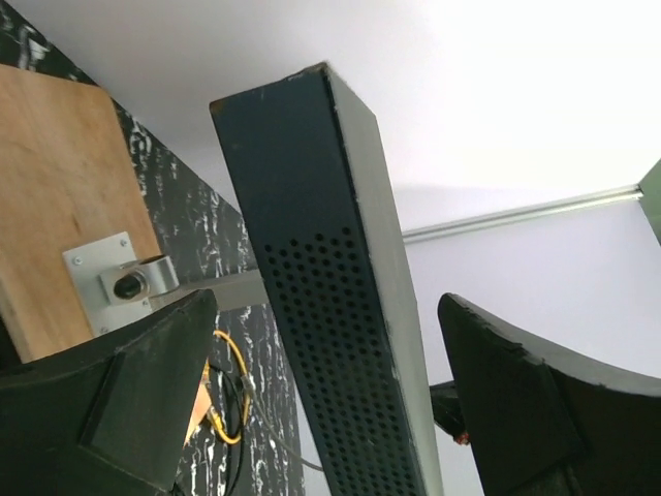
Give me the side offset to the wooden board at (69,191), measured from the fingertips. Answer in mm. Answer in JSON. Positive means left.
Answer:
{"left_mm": 260}
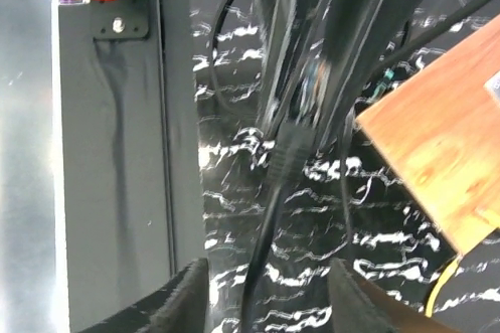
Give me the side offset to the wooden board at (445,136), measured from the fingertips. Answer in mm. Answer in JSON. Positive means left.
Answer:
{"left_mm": -226}
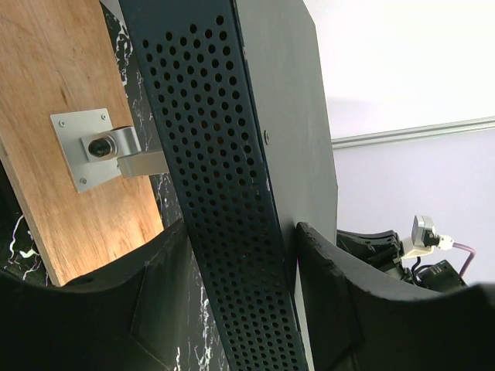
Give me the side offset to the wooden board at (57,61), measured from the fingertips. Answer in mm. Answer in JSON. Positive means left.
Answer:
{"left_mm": 240}
